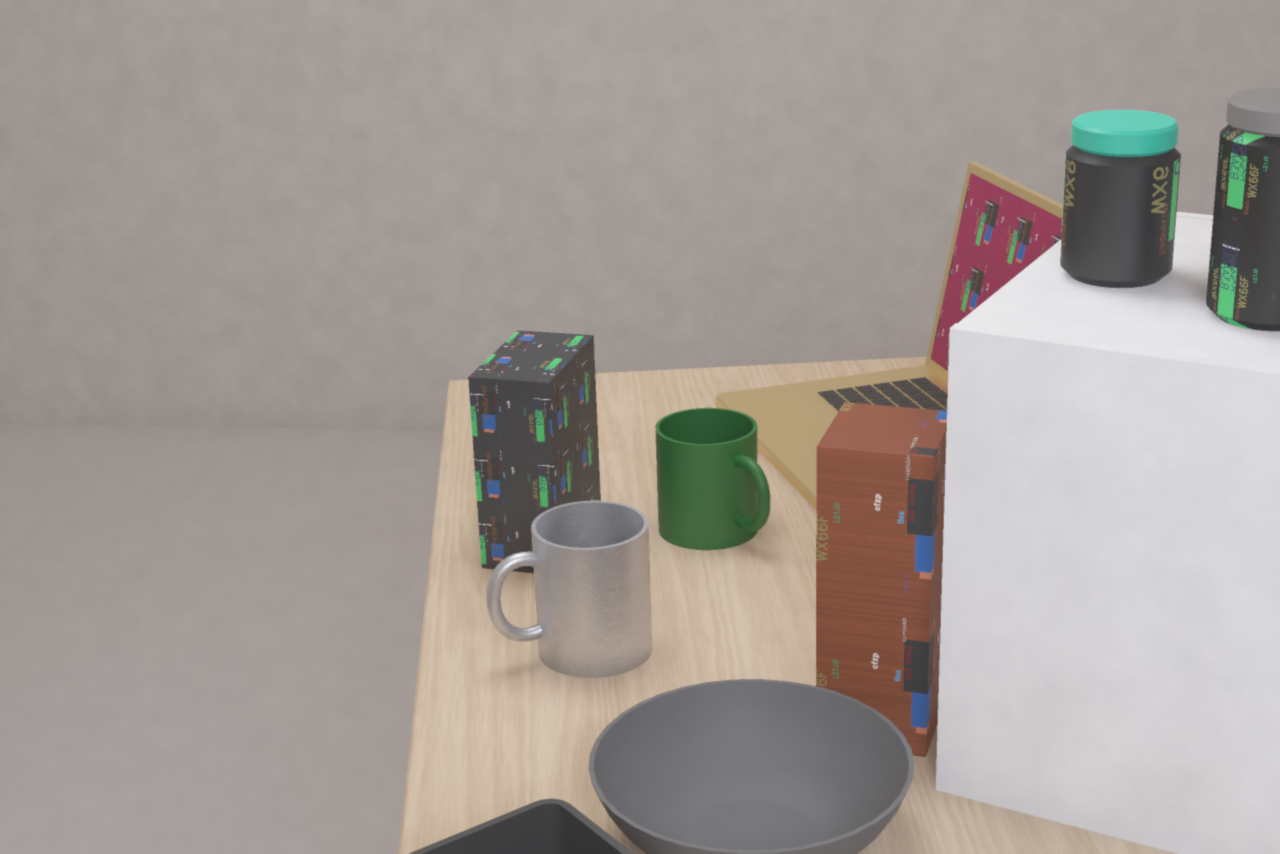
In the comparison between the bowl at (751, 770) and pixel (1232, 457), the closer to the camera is pixel (1232, 457).
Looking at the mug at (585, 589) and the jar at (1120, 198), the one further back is the mug.
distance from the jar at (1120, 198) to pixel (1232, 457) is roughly 18 centimetres
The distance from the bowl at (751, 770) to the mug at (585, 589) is 19 centimetres.
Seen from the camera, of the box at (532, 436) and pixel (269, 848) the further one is pixel (269, 848).
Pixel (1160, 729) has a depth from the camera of 107 centimetres.
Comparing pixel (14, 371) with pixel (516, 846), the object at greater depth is pixel (14, 371).
